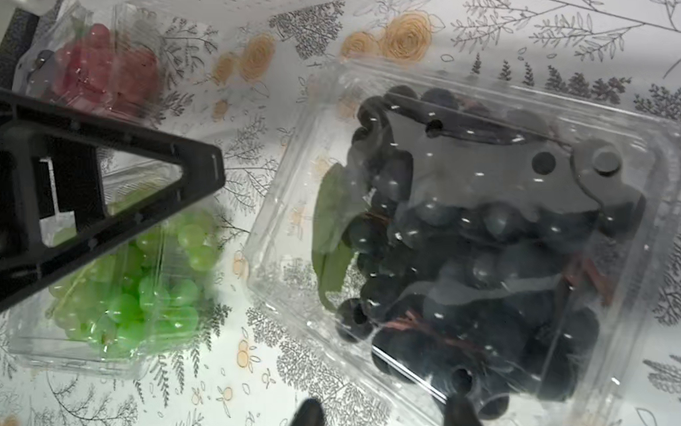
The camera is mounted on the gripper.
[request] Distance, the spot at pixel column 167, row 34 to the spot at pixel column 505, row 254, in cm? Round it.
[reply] 44 centimetres.
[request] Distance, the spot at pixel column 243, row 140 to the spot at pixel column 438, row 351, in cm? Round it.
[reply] 25 centimetres.
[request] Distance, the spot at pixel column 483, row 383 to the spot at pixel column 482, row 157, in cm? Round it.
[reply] 8 centimetres.
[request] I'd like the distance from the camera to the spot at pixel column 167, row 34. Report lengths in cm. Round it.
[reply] 47 centimetres.
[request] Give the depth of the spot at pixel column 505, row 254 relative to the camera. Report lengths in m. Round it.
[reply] 0.16 metres.
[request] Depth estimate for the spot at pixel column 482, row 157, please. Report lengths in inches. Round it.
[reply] 6 inches.
